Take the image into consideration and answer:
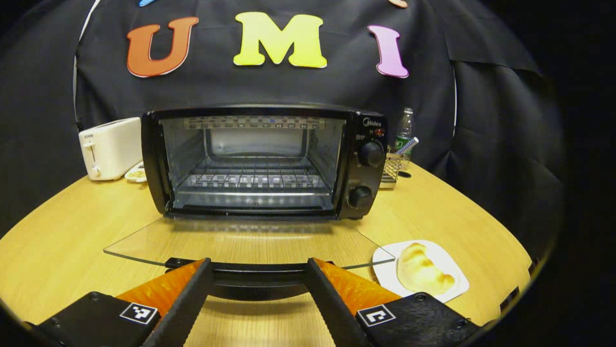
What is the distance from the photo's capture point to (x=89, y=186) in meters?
0.287

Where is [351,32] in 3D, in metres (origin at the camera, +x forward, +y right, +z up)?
(0.615, 0.204, 0.607)

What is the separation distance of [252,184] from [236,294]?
21.9 cm

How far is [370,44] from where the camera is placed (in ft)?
2.090

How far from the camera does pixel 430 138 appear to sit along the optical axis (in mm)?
794

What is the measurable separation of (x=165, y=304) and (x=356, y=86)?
79.4 cm

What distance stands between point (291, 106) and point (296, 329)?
26.1 cm

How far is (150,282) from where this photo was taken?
7.8 centimetres

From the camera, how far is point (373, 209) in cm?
35.7

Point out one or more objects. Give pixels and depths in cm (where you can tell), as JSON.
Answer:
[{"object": "white plate", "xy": [449, 266]}, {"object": "clear bottle", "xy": [404, 128]}, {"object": "round wooden table", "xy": [67, 233]}, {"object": "white toaster", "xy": [110, 148], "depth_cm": 31.2}, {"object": "pale golden pastry", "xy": [421, 268], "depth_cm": 19.0}]

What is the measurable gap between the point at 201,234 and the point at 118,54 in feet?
2.750

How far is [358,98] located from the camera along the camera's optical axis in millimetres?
699

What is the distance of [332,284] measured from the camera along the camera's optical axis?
10.9 cm

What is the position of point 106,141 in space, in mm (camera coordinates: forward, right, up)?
(298, -448, 90)

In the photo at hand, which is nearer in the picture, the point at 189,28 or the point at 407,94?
the point at 189,28

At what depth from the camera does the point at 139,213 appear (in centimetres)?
25.5

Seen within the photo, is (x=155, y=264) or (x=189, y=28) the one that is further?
(x=189, y=28)

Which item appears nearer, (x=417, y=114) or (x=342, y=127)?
(x=342, y=127)
